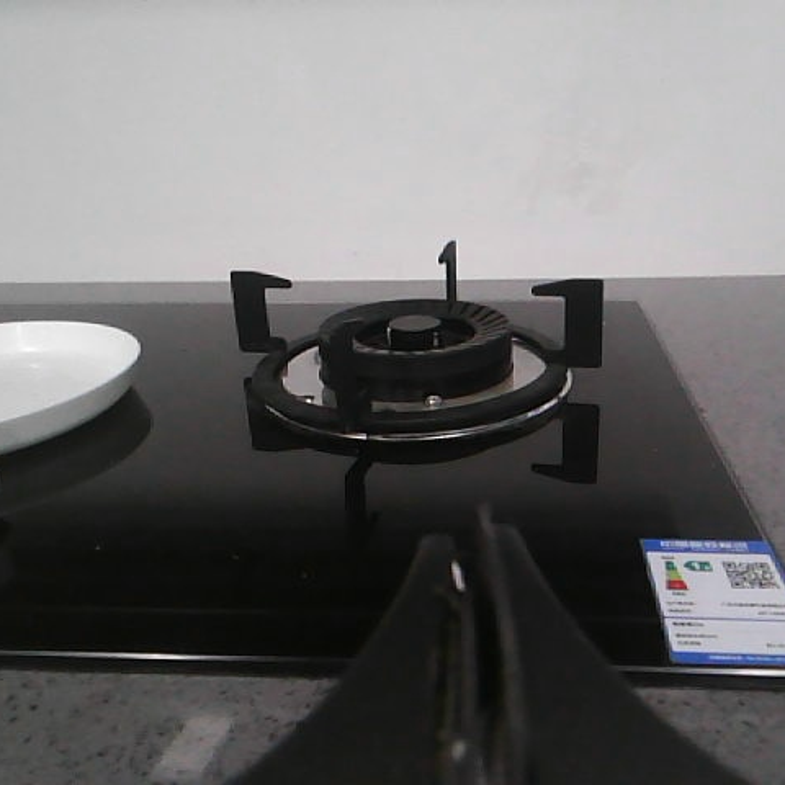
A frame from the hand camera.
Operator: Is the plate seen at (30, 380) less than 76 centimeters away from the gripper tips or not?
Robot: yes
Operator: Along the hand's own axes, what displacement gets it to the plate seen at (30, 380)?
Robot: left: 25.2 centimeters, down: 9.7 centimeters, forward: 33.9 centimeters
